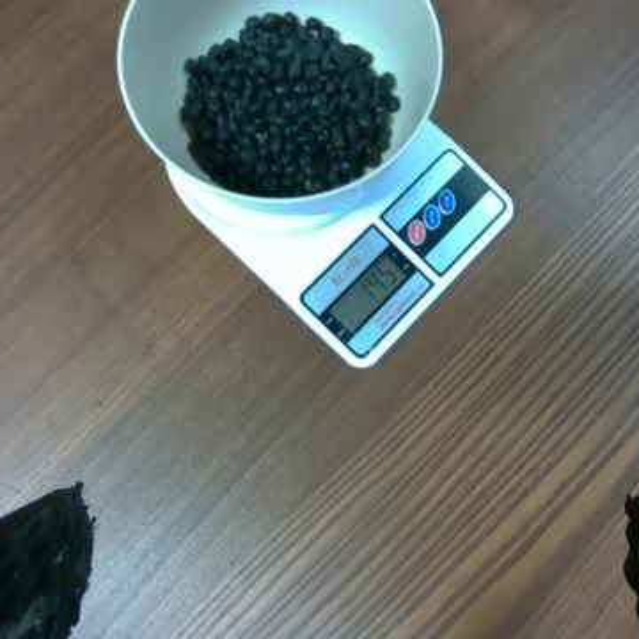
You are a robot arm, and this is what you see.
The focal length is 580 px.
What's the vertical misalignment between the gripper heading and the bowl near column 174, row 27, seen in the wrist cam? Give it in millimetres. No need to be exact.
Up by 79 mm.
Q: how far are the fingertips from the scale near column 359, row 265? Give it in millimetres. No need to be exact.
275 mm.
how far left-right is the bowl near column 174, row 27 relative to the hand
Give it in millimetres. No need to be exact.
Left by 111 mm.
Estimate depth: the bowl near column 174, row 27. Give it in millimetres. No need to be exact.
323 mm.
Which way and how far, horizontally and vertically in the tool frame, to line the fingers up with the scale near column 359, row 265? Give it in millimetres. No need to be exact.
Left by 7 mm, down by 56 mm.
